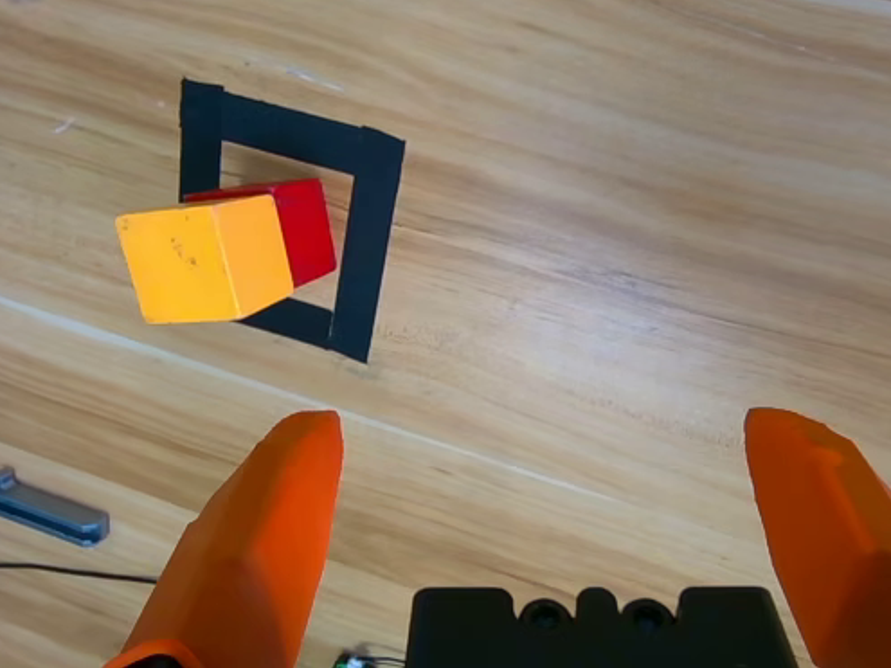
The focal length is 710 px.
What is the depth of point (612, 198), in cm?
28.0
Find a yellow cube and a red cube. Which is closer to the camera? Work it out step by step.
Yellow cube: pixel (206, 261), depth ≈ 23.9 cm
Red cube: pixel (303, 209), depth ≈ 28.6 cm
Comparison: 23.9 < 28.6
Closer: yellow cube
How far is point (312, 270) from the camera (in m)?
0.292
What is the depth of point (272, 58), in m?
0.287
